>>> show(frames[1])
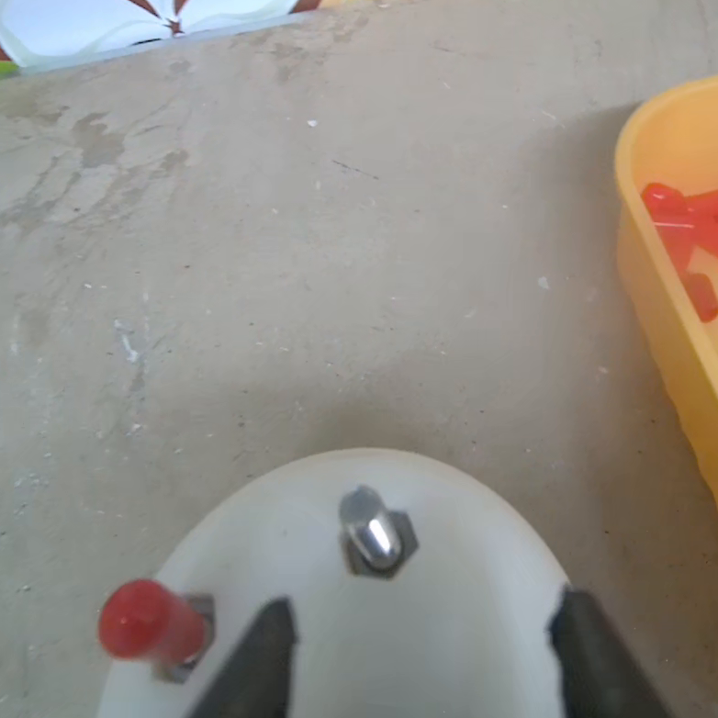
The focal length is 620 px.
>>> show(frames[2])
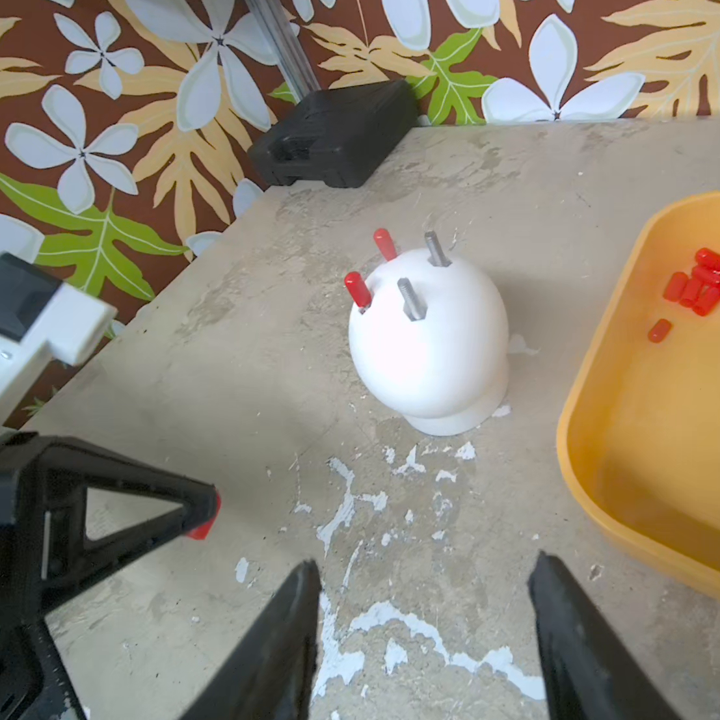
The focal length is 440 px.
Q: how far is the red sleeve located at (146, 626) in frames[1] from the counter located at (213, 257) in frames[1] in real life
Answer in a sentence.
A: The distance of the counter located at (213, 257) in frames[1] from the red sleeve located at (146, 626) in frames[1] is about 22.8 centimeters.
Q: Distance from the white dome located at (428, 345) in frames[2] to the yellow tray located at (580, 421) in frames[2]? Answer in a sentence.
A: The distance from the yellow tray located at (580, 421) in frames[2] to the white dome located at (428, 345) in frames[2] is 9.9 centimeters.
